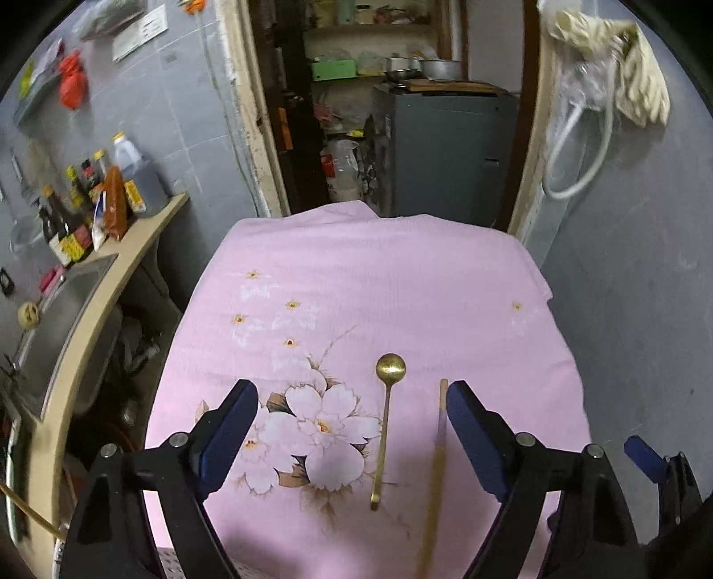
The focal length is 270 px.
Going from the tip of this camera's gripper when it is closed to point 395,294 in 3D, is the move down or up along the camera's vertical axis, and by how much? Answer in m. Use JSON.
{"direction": "up", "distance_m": 0.054}

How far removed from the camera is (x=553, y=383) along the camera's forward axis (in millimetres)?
228

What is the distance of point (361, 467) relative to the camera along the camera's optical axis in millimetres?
207

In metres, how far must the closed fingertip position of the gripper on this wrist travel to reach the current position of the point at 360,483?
0.130

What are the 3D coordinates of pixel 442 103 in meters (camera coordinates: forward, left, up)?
(0.693, -0.305, 0.697)

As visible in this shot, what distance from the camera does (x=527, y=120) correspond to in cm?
47.8

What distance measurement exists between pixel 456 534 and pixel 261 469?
18.1 cm

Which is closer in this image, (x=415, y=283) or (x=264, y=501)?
(x=264, y=501)

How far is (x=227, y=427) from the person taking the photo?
0.265 ft

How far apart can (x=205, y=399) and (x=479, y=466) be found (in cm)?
27.1

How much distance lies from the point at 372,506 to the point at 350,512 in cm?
1.9

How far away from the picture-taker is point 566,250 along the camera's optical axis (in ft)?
1.997

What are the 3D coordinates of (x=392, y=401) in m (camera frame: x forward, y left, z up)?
(0.242, -0.037, -0.084)

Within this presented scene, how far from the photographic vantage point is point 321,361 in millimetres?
271

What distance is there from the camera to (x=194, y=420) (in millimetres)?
239

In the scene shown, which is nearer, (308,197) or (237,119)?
(237,119)

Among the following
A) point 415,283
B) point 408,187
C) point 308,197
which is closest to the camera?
point 415,283

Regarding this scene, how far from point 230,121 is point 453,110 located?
0.716 m

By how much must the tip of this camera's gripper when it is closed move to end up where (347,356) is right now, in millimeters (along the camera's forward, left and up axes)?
(142, 4, -12)

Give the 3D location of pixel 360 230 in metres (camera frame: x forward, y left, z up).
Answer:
(0.371, -0.011, 0.112)

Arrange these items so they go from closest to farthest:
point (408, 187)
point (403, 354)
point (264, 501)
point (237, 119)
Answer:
1. point (264, 501)
2. point (403, 354)
3. point (237, 119)
4. point (408, 187)

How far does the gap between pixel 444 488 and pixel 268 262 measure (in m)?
0.325

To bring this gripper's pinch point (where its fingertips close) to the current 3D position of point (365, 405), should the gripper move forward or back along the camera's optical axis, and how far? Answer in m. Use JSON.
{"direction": "forward", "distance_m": 0.112}

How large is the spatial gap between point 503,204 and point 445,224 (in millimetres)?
546

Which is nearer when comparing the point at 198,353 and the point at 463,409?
the point at 463,409

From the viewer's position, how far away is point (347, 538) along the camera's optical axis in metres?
0.168

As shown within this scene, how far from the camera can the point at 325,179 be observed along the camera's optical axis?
1386 millimetres
